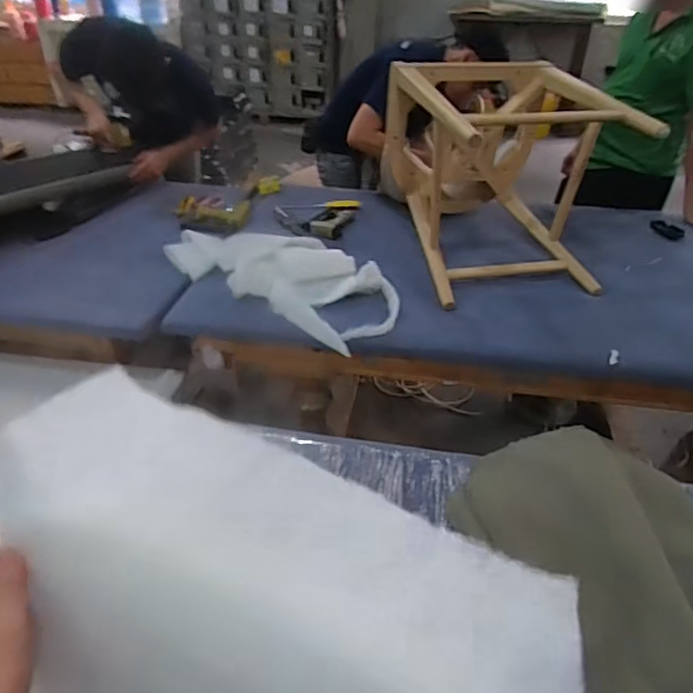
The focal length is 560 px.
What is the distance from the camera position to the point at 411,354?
56.01 inches

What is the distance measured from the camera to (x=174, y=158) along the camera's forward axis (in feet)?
6.739

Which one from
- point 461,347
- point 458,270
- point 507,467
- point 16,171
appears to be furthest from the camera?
point 16,171

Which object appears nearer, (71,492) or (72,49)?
(71,492)

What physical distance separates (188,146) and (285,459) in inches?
71.63

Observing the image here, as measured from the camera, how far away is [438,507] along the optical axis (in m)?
1.057

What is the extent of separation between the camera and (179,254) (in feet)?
5.169

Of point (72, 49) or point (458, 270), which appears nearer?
point (458, 270)

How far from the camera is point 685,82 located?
1657 millimetres

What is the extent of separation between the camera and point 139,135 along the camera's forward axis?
6.349 ft

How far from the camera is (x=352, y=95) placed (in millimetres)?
1957

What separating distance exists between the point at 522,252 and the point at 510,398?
0.752 meters

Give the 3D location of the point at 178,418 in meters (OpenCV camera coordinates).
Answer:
(-0.163, 0.070, 0.547)

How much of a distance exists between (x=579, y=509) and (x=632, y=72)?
1522 millimetres

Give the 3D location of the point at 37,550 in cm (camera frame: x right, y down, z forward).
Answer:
(-24.7, 16.3, 45.1)

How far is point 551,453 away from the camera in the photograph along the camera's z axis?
105.0 cm

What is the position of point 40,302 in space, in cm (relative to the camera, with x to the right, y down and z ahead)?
(-89.6, -12.8, 164.4)

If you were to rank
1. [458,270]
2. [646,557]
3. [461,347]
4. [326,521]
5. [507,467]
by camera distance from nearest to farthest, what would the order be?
1. [326,521]
2. [646,557]
3. [507,467]
4. [461,347]
5. [458,270]

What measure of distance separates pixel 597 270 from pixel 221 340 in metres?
1.048

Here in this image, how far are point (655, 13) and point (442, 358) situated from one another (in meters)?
1.259

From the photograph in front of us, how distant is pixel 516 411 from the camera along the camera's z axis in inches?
86.74

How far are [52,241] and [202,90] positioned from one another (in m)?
0.698

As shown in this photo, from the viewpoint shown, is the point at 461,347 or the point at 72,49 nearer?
the point at 461,347
